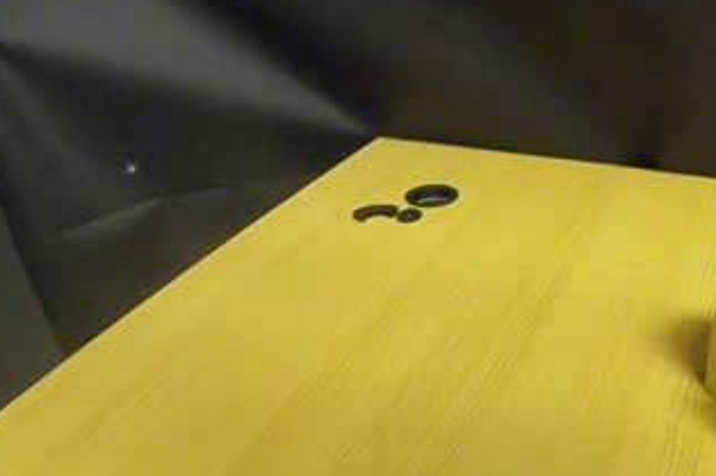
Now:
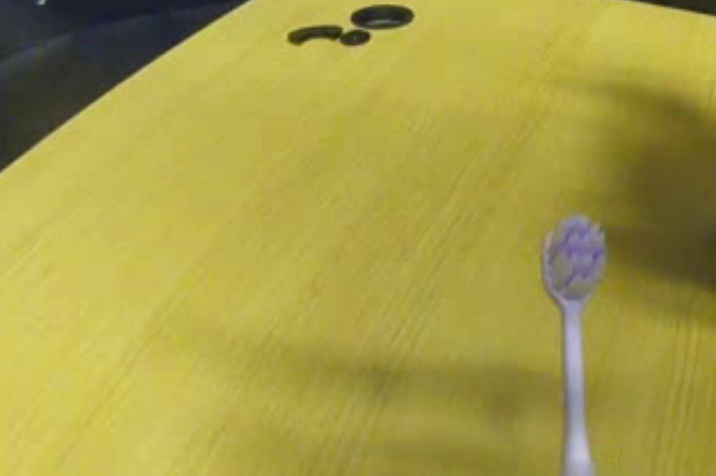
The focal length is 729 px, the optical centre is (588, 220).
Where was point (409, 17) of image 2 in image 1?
[454, 195]
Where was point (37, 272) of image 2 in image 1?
[154, 402]
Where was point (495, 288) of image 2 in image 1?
[525, 415]
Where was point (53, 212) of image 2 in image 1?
[164, 356]
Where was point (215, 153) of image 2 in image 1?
[296, 313]
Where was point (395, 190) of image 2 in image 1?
[444, 343]
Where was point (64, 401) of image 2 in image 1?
out of view
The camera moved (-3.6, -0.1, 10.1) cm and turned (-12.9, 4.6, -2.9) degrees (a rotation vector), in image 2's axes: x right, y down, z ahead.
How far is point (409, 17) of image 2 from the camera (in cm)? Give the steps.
Match in image 1: (454, 195)
Lens distortion: too large to triangulate
Depth: about 61.6 cm
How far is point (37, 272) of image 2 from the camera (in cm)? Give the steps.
Match in image 1: (154, 402)
Lens distortion: too large to triangulate
Depth: about 30.5 cm
